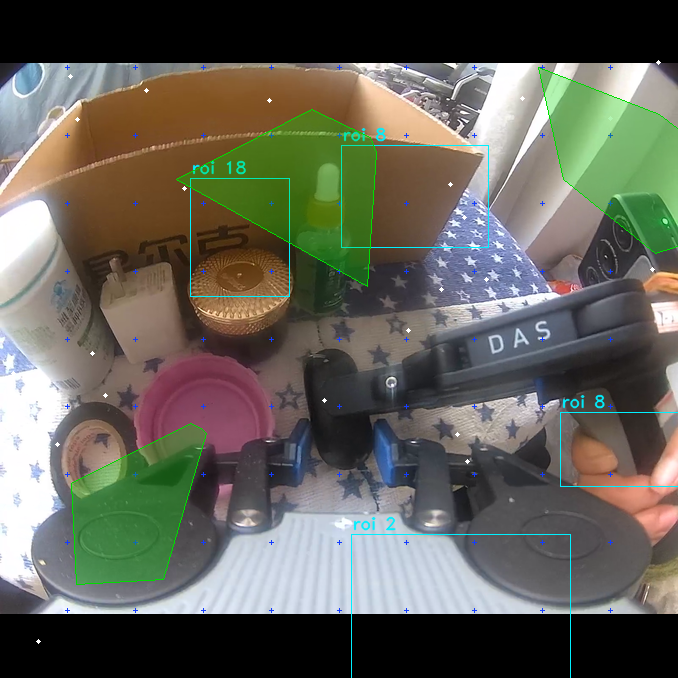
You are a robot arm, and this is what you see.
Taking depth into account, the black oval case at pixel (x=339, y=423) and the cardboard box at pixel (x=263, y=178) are 13.9 cm apart.
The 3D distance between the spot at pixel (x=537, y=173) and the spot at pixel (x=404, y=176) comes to 106.6 cm.
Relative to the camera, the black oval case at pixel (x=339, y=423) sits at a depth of 15.8 cm.
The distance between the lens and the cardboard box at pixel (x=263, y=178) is 15.2 cm.
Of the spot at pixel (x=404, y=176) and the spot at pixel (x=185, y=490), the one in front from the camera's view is the spot at pixel (x=185, y=490).
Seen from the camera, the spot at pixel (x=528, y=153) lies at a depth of 74.3 cm.
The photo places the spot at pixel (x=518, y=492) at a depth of 6.5 cm.
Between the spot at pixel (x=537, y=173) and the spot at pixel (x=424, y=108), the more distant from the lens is the spot at pixel (x=424, y=108).
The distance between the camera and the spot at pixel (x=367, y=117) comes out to 27.4 cm.
